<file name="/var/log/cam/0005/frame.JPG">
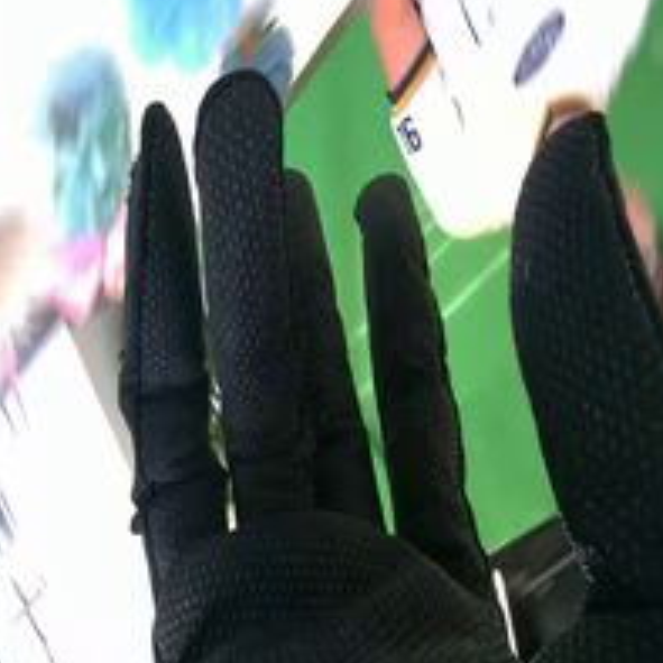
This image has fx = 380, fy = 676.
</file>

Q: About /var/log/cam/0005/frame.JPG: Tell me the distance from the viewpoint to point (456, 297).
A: 4.3 feet
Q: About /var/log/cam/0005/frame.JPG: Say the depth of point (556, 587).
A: 8.1 feet
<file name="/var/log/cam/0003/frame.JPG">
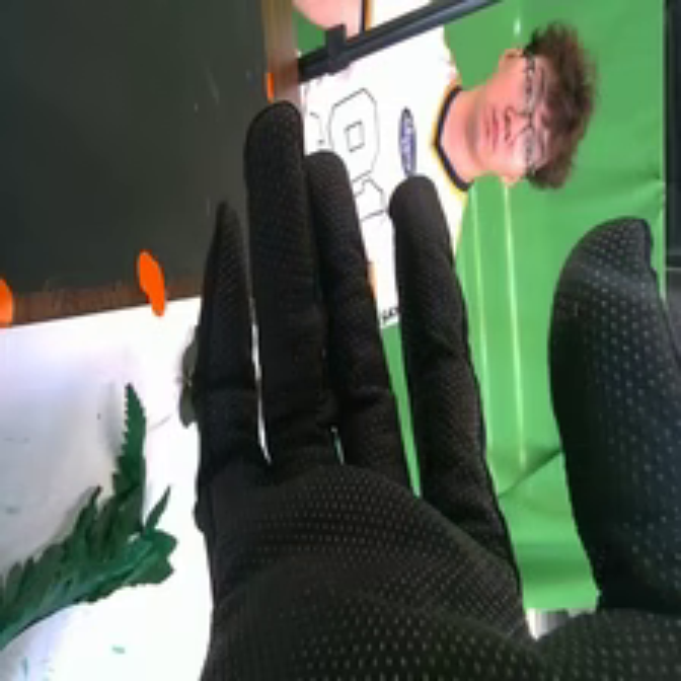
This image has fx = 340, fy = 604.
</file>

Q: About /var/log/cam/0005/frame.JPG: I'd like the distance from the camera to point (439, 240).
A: 4.3 feet
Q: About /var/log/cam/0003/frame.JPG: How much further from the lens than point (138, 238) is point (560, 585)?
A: 3.6 feet
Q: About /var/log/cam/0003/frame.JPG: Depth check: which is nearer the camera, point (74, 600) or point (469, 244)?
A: point (74, 600)
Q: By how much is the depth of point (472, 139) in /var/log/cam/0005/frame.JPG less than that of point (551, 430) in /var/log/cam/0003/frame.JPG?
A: 1.8 feet
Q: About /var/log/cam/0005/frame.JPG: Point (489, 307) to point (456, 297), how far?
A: 0.4 feet
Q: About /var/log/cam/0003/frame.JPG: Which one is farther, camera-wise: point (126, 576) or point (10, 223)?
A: point (126, 576)
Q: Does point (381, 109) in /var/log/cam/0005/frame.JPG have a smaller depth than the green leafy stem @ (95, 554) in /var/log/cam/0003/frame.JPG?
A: no
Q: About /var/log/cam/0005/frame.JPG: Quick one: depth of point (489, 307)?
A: 4.4 feet
